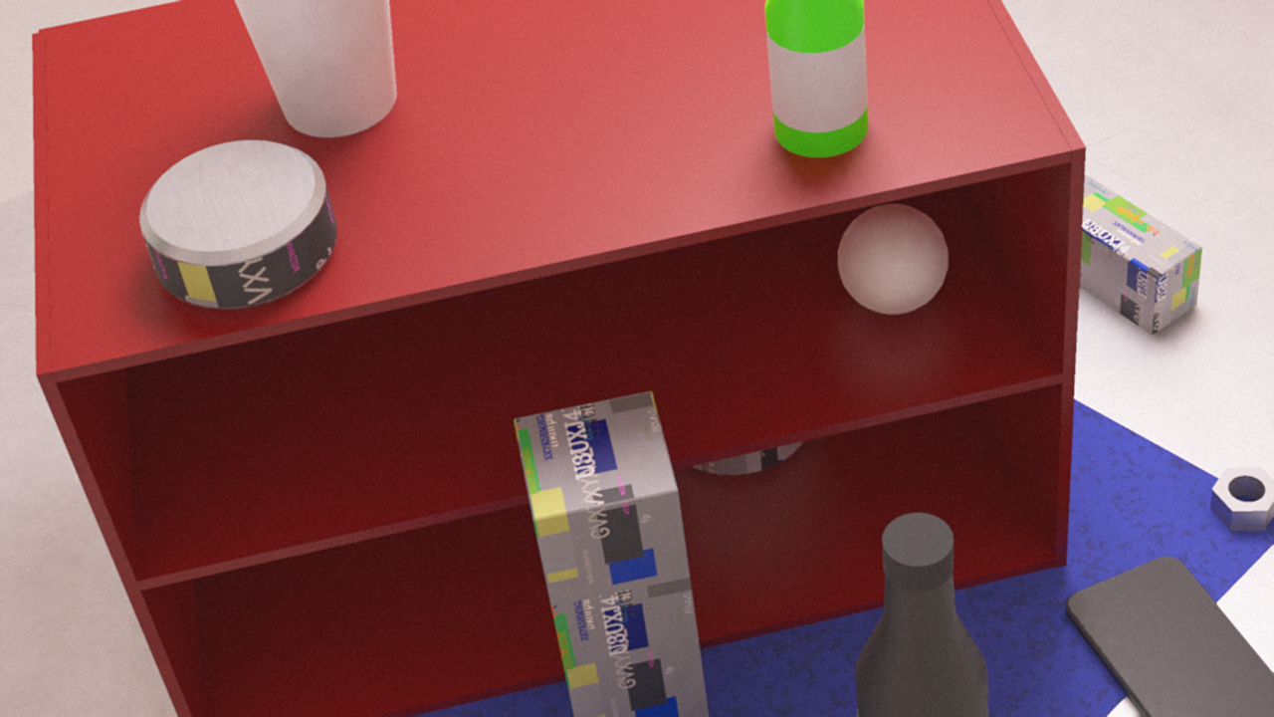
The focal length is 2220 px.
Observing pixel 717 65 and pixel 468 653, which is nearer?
pixel 717 65

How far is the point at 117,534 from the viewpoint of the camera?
3.466 feet

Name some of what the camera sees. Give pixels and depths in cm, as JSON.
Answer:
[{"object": "ball", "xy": [893, 259], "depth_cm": 111.7}, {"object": "can", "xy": [239, 224], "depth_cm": 98.3}]

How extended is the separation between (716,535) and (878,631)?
0.275m

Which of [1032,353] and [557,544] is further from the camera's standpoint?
[1032,353]

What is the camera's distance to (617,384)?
1142 millimetres

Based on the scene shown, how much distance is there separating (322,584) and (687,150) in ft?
1.219

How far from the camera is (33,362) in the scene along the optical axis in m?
1.428

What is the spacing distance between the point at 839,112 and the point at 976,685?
0.266 m

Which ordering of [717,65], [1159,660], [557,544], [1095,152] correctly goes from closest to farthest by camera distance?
[557,544] < [717,65] < [1159,660] < [1095,152]

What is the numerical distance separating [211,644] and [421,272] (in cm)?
33.7

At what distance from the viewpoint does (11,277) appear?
1492 mm

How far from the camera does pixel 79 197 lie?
1.066 metres

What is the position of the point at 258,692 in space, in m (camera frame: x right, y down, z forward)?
(-0.206, 0.182, 1.207)

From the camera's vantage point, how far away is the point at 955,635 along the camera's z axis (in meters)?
0.976

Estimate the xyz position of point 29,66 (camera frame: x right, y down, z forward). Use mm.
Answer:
(-860, -413, 3135)

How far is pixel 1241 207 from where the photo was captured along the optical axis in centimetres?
141.2

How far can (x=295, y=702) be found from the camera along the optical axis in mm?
1199
